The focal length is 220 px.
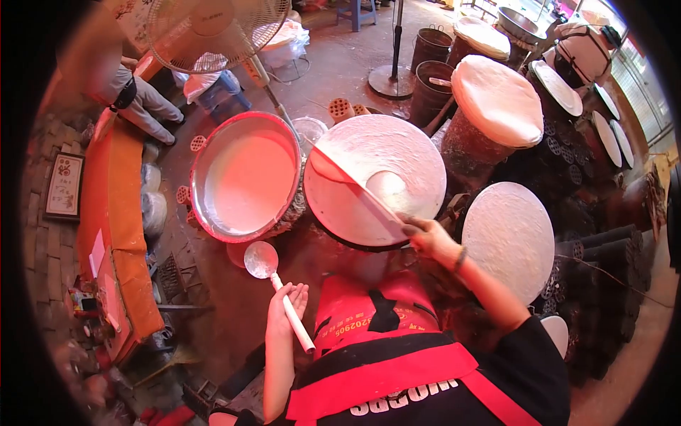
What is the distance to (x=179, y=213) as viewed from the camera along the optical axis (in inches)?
55.66

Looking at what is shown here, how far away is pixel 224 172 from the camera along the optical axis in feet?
2.743

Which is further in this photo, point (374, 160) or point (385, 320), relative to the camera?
point (374, 160)

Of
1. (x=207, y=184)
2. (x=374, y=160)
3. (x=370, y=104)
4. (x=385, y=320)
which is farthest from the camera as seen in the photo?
(x=370, y=104)

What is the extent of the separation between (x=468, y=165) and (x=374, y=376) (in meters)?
0.877

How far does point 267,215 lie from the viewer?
0.815 meters

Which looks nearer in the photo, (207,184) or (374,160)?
(374,160)

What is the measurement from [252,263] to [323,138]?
0.398m

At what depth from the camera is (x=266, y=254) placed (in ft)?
1.769

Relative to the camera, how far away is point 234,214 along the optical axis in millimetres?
818

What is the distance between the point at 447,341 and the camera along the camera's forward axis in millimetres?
243

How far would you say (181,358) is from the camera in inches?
45.19

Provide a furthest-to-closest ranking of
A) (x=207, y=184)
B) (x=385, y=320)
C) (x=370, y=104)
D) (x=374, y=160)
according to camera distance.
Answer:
(x=370, y=104) > (x=207, y=184) > (x=374, y=160) > (x=385, y=320)

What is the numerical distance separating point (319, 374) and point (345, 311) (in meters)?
0.257

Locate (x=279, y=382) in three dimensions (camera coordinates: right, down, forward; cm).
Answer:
(-14.0, 30.8, 30.9)

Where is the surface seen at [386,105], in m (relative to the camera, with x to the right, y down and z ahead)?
(0.256, -0.885, 1.532)

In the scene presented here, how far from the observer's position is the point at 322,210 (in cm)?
55.3

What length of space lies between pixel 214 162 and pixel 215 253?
2.843 ft

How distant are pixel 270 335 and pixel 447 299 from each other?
3.305ft

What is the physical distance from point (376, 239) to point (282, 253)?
858mm

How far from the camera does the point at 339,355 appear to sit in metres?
0.242

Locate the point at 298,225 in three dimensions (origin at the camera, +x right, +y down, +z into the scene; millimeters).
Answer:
(-326, 41, 1282)
